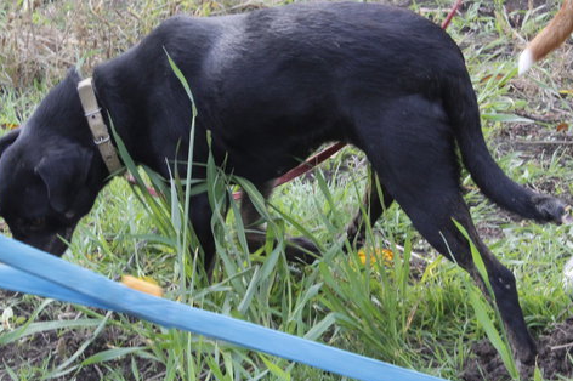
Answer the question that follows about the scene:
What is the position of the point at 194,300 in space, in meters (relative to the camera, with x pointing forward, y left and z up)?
(2.81, 0.24, -0.29)

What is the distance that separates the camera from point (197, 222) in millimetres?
3048

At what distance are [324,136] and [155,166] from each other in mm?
584

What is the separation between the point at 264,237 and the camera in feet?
10.8

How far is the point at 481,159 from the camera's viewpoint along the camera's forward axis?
2.91 m

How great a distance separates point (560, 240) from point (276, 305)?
3.21 feet

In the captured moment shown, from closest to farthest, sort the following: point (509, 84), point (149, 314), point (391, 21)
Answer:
point (149, 314)
point (391, 21)
point (509, 84)

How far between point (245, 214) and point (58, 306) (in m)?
0.65

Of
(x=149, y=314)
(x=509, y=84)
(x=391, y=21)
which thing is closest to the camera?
(x=149, y=314)

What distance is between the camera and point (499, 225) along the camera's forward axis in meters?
3.50

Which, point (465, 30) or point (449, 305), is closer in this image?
point (449, 305)

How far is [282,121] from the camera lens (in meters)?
3.02

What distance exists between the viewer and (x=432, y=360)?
109 inches

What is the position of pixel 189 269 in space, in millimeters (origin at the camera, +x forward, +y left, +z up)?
(3011, 275, -227)

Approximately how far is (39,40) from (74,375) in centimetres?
213

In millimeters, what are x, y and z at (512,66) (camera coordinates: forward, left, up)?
(4394, -953, 523)

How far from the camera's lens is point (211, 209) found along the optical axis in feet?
10.00

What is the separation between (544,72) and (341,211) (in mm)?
1658

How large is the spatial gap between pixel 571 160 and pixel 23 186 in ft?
6.48

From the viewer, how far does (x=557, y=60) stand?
14.8 feet

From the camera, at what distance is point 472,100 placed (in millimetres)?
2933

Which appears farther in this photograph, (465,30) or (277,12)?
(465,30)

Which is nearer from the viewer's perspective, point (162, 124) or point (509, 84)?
point (162, 124)
